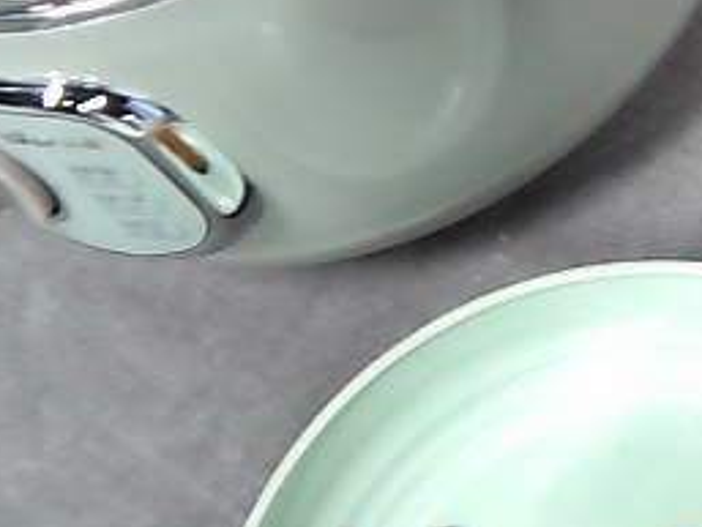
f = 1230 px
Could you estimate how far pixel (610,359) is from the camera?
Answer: about 29.7 cm
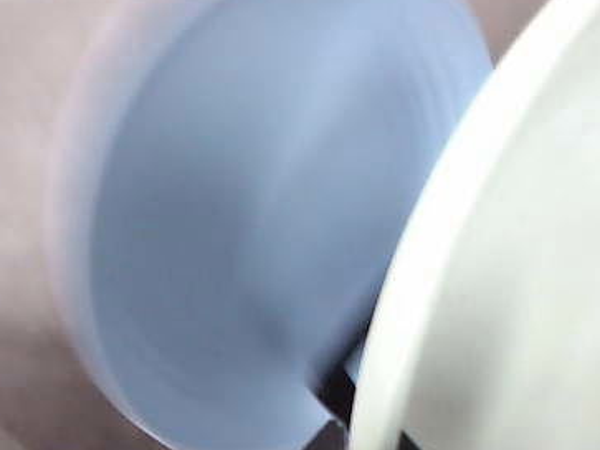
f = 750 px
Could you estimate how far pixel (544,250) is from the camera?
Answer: about 15.4 cm
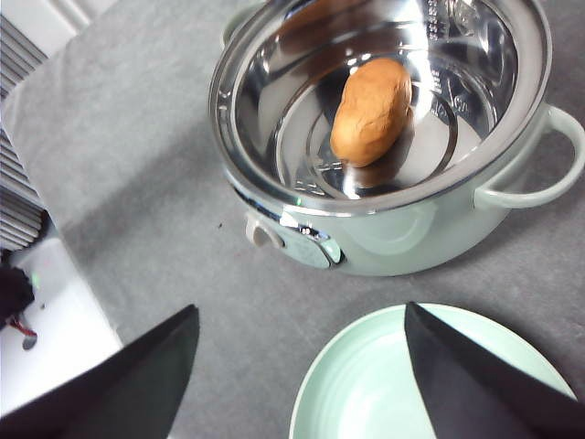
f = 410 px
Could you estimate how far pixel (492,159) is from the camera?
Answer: about 23.6 cm
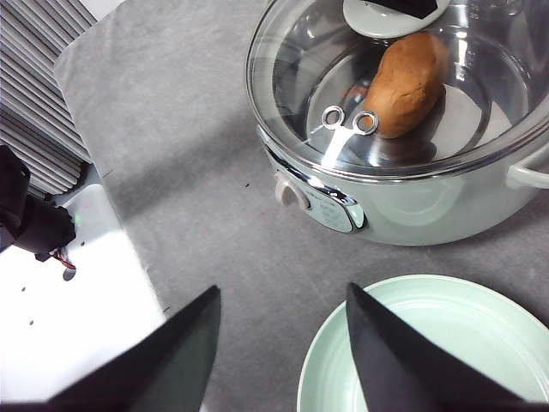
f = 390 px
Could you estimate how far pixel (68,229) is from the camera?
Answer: about 50.9 cm
